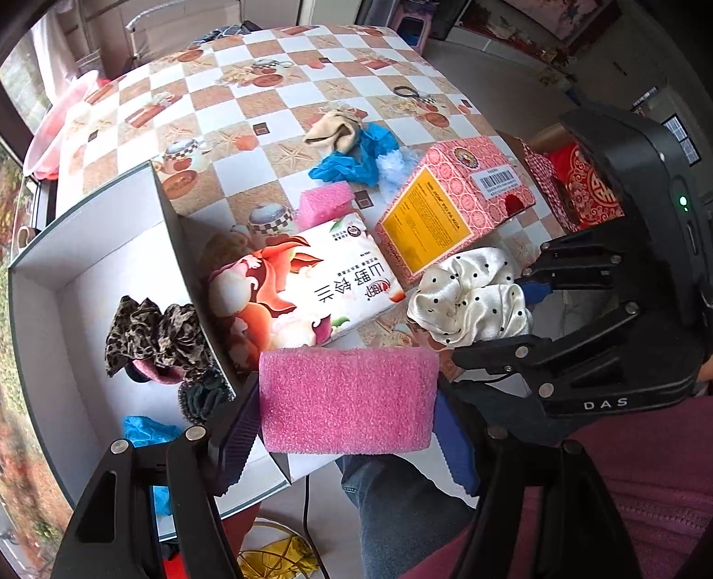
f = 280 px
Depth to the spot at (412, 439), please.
It's about 98 millimeters away.
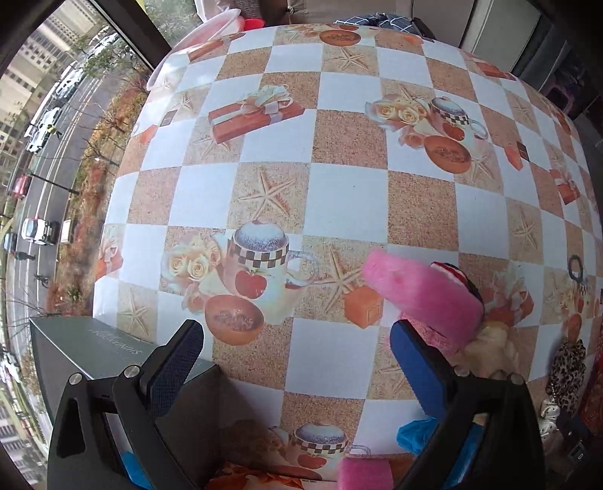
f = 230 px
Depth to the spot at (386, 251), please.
It's about 167 millimeters away.
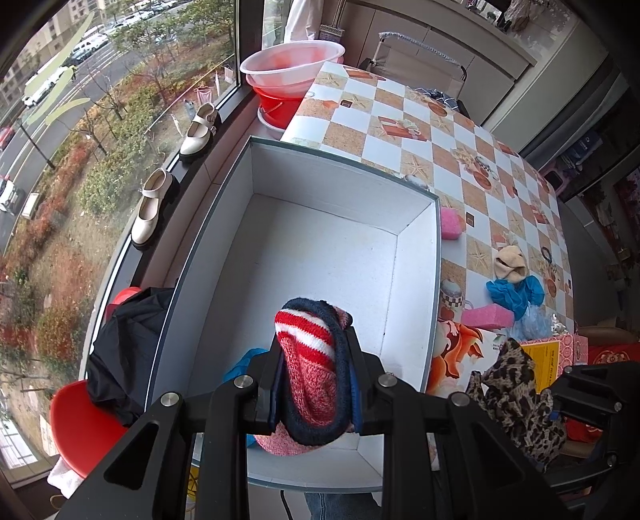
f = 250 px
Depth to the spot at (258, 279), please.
It's about 269 millimeters away.
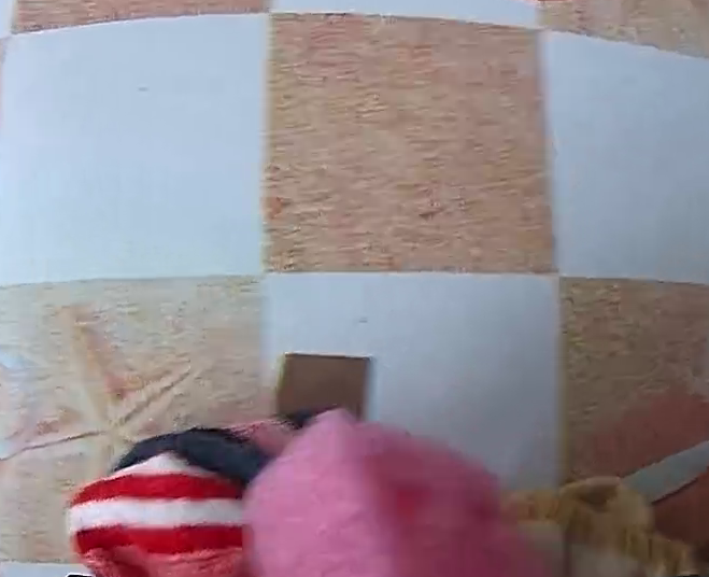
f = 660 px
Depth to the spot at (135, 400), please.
It's about 143 millimeters away.
